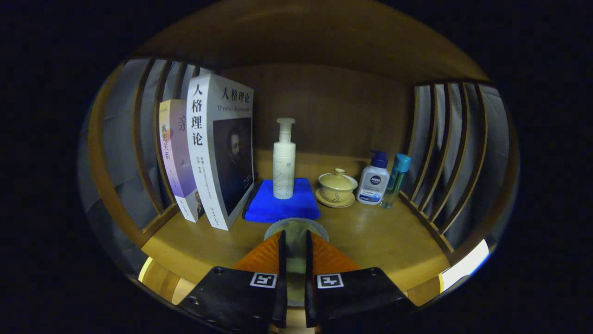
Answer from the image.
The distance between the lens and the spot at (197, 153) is 16.2 centimeters.
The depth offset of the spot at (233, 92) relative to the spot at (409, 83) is -6.4 centimeters.
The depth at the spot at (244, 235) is 20.9 centimeters.
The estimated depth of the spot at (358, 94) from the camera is 30.6 centimeters.
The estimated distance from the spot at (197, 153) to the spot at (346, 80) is 35.6 centimeters.
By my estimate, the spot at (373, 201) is 29.9 centimeters from the camera.
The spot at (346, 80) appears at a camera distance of 29.5 centimeters.
